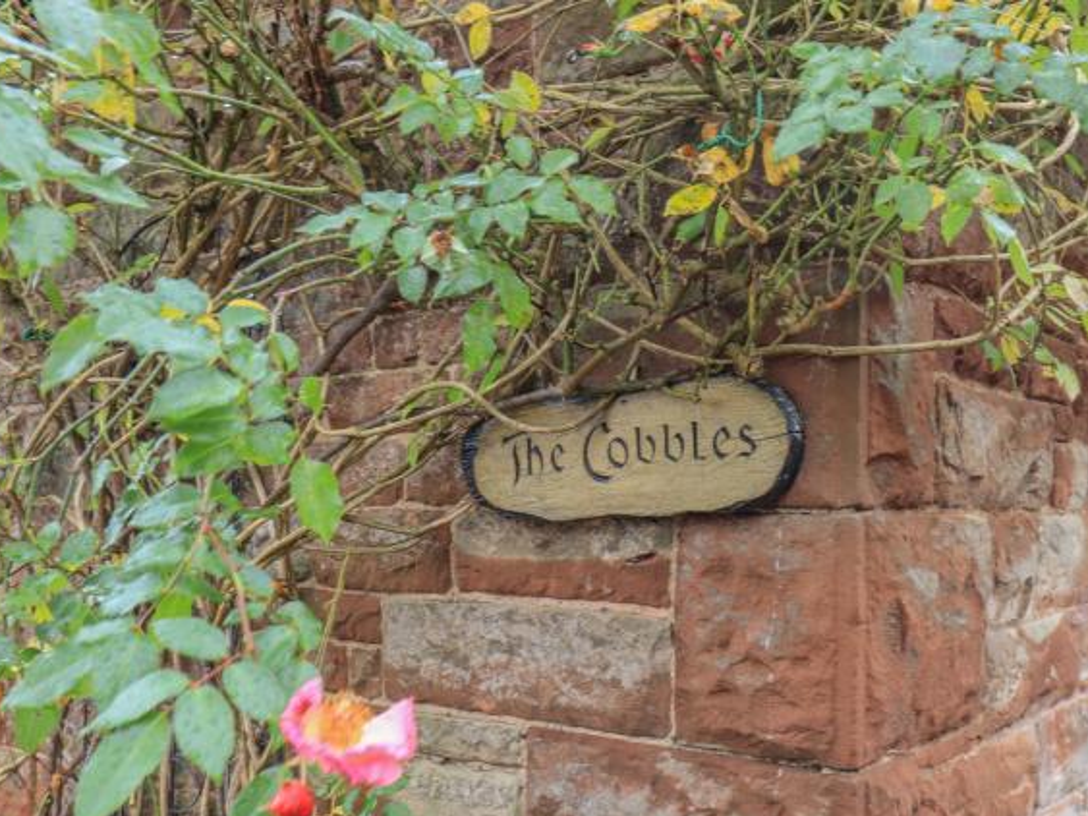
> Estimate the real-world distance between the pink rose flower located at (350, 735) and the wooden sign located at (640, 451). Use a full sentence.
A straight line from the pink rose flower located at (350, 735) to the wooden sign located at (640, 451) would be 0.5 m long.
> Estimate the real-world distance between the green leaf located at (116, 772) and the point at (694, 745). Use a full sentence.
A straight line from the green leaf located at (116, 772) to the point at (694, 745) would be 0.6 m long.
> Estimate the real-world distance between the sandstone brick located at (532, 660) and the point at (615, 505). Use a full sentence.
A straight line from the sandstone brick located at (532, 660) to the point at (615, 505) would be 0.2 m long.
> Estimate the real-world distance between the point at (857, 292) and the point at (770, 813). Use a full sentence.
A straight line from the point at (857, 292) to the point at (770, 813) would be 0.4 m long.
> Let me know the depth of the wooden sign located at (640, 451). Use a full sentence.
The wooden sign located at (640, 451) appears at a camera distance of 1.4 m.
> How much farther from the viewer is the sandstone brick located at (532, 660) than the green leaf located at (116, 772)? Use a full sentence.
Subtracting the depth of the green leaf located at (116, 772) from that of the sandstone brick located at (532, 660) gives 0.6 m.
